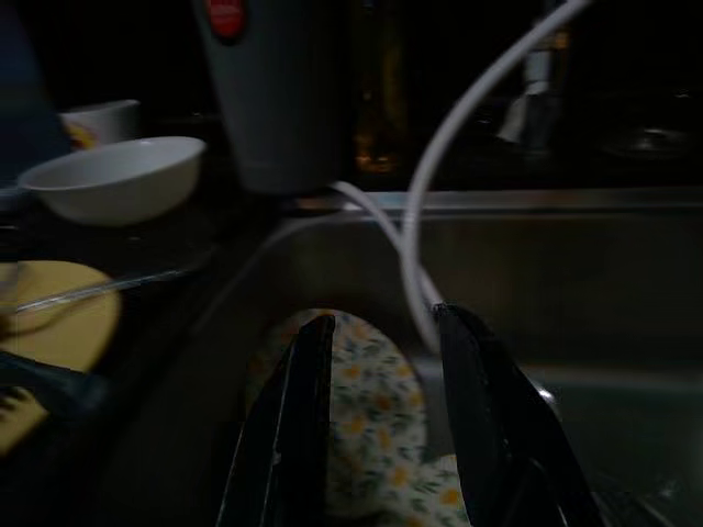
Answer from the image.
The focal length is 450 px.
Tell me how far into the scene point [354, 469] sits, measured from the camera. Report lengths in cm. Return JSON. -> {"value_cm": 37.0}
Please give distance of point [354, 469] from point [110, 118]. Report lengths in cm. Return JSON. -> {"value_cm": 44.7}
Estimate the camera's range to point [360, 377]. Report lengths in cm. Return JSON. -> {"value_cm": 42.2}
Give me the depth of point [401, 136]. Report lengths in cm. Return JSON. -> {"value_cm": 44.6}
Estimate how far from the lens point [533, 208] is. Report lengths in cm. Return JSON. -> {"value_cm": 39.5}
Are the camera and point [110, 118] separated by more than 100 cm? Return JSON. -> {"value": false}
